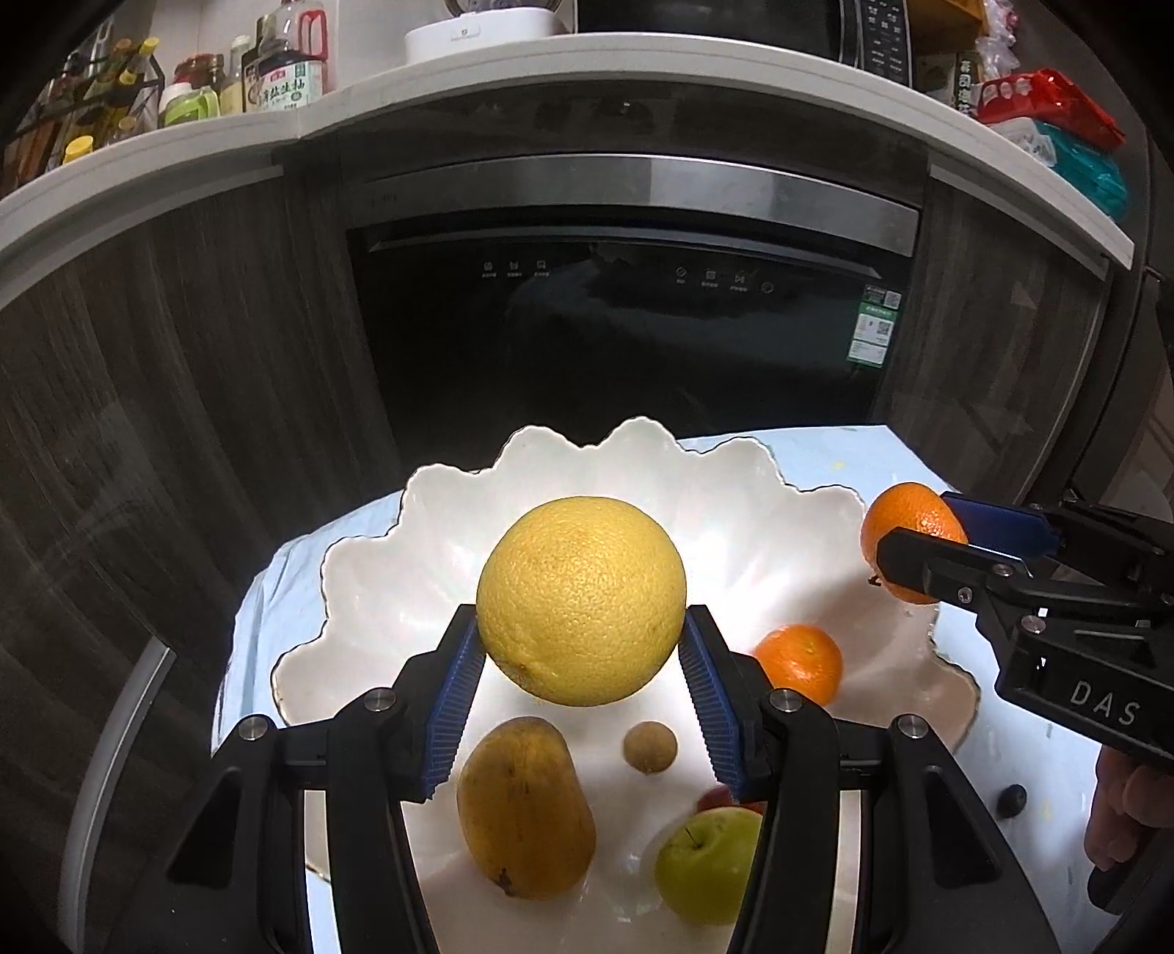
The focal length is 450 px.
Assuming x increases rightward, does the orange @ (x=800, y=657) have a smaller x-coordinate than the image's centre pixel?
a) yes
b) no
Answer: b)
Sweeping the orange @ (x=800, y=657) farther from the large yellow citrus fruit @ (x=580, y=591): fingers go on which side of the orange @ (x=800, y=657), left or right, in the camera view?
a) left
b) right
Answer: a)
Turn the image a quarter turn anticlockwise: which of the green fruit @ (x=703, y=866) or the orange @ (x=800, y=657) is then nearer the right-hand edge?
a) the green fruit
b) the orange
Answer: a)
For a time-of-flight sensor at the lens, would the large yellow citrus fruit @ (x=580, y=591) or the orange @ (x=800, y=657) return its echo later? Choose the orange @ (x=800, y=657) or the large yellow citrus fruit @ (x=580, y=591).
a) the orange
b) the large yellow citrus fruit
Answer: a)
